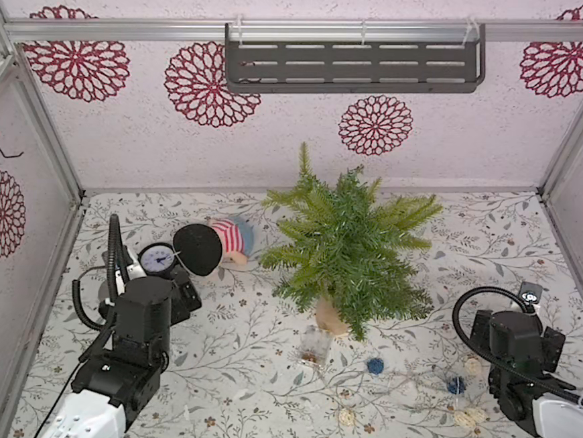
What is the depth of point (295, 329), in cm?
100.1
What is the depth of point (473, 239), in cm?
115.1
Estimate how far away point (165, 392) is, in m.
0.92
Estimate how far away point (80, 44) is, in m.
0.98
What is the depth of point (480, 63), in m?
0.94
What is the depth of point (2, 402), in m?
0.95
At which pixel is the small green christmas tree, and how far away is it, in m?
(349, 248), 0.758 m
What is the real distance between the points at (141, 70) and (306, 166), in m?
0.46
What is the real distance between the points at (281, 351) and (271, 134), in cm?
49.5
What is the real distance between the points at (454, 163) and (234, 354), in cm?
70.9
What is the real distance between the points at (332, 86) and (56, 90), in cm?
58.9
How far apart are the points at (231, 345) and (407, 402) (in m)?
0.35
